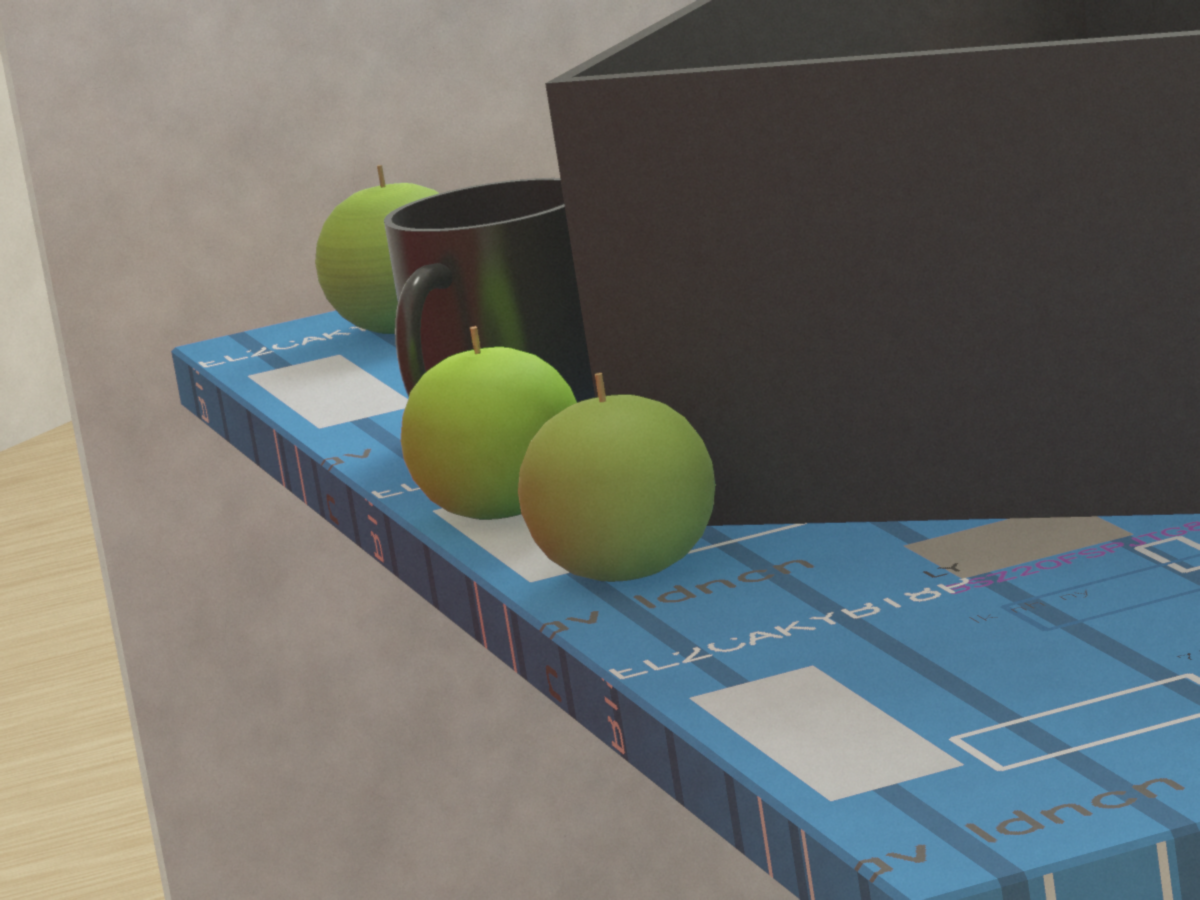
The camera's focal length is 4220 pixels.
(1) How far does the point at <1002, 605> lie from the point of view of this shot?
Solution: approximately 1.41 m
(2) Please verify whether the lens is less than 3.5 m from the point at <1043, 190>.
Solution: yes
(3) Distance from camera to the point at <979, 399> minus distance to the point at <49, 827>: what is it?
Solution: approximately -2.24 m
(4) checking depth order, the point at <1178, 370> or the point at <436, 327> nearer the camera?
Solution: the point at <1178, 370>
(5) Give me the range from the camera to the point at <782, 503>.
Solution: approximately 1.54 m
